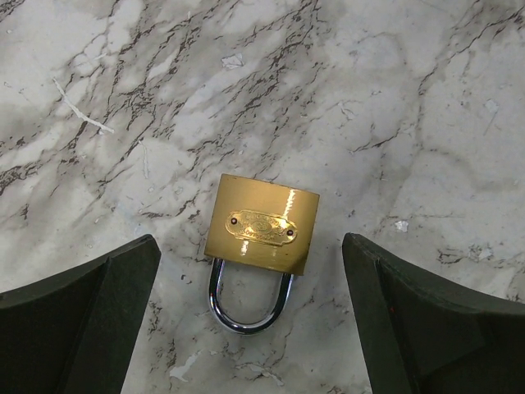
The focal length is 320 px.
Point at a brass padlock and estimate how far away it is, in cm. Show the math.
Pixel: (261, 227)
Edges: (238, 333), (271, 184)
Size in the image = √((271 - 238)² + (333 - 184)²) = 153 px
Physical size ≈ 7.2 cm
Distance from the camera = focal length × physical size / size in the image = 320 × 7.2 / 153 = 15.1 cm
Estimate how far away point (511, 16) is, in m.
0.177
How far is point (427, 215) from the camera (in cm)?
16.6
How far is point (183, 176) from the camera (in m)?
0.164
